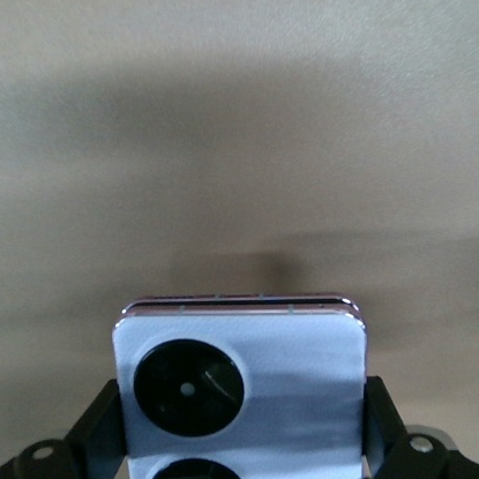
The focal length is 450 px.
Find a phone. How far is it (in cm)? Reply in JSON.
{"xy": [242, 387], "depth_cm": 12.8}
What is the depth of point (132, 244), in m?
0.189
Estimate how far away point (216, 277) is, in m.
0.194
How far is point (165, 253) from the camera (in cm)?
19.0
